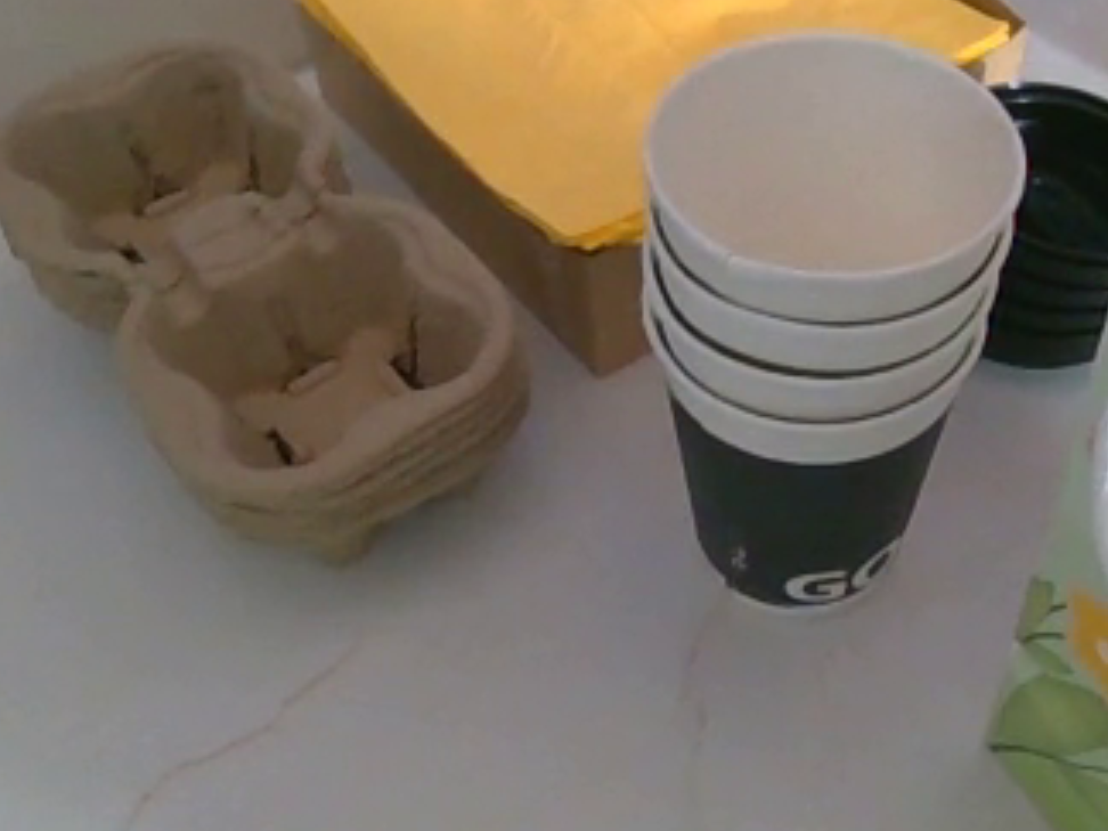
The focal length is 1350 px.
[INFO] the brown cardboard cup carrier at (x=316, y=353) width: 3.7 inches
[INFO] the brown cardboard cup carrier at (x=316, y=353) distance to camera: 17.2 inches
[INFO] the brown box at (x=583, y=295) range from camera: 17.4 inches
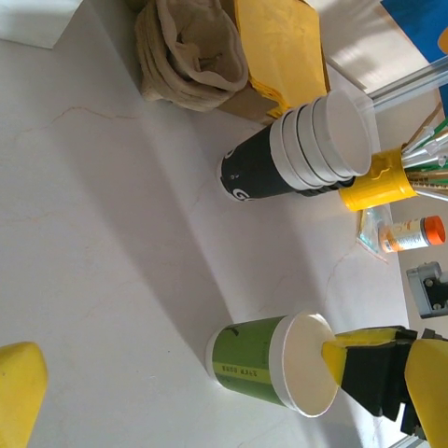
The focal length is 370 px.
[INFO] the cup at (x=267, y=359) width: 2.8 inches
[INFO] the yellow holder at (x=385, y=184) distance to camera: 23.5 inches
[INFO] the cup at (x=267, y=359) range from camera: 12.0 inches
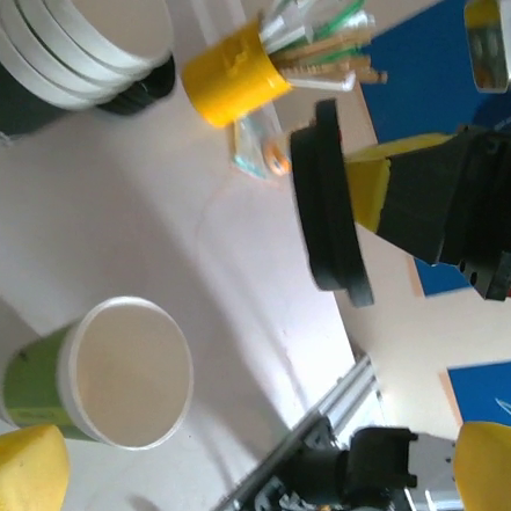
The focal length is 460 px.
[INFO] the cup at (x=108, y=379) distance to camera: 12.9 inches
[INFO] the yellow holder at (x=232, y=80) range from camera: 20.7 inches
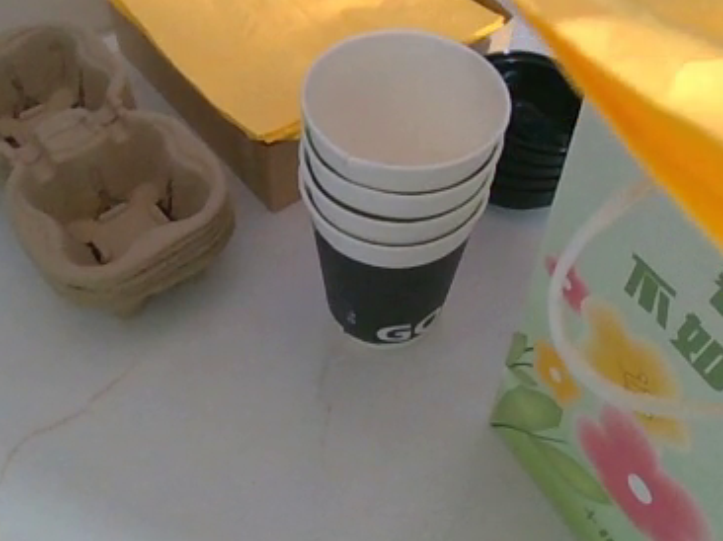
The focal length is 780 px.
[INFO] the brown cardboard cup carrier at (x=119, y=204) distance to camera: 17.7 inches
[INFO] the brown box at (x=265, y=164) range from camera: 17.9 inches
